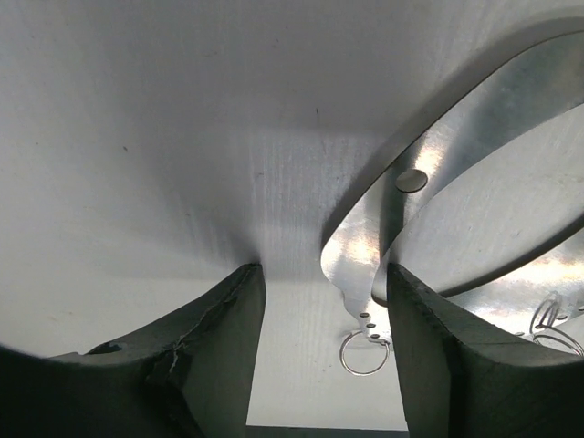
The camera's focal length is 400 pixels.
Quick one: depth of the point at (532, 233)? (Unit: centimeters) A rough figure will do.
Somewhere near 13 centimeters.

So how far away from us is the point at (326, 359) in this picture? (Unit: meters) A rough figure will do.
It's roughly 0.20 meters from the lens.

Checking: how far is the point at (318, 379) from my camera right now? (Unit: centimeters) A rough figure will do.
Looks like 22 centimeters.

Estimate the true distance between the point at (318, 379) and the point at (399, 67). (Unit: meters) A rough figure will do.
Approximately 0.18 meters.

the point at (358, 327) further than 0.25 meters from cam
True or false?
False

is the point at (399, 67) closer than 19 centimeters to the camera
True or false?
True

